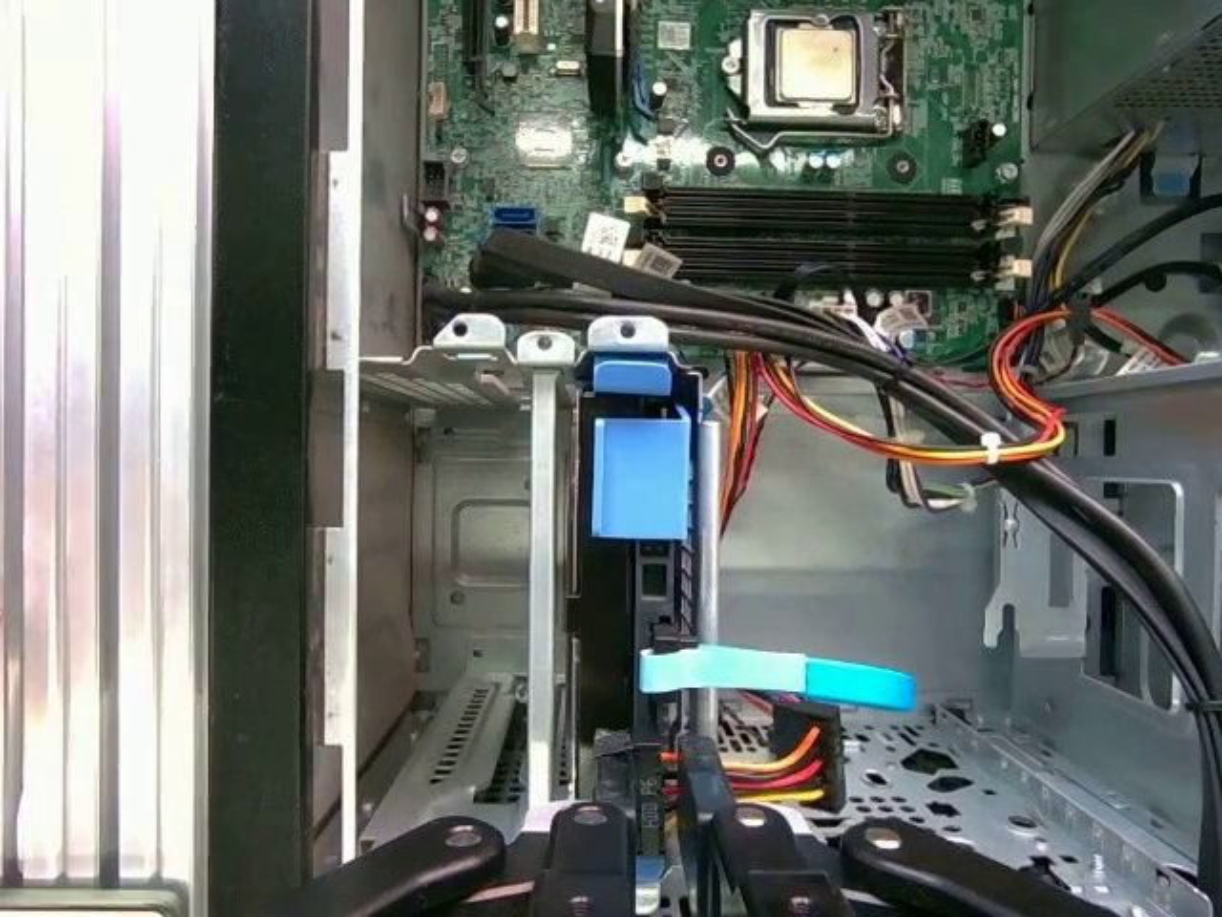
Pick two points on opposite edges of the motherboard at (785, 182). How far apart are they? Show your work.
True size ≈ 24.3 cm
Endpoints: (422, 182), (1020, 182)
Size in pixels = 1020 − 422 = 598 px
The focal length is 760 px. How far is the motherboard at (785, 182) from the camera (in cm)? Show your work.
Depth = focal length × true size ÷ size in pixels = 760 × 24.3 ÷ 598 = 30.9 cm
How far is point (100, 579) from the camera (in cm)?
31.8
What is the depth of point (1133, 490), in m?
0.26
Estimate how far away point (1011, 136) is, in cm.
31.0
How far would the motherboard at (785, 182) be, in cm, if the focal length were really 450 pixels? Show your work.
Depth = focal length × true size ÷ size in pixels = 450 × 24.3 ÷ 598 = 18.3 cm
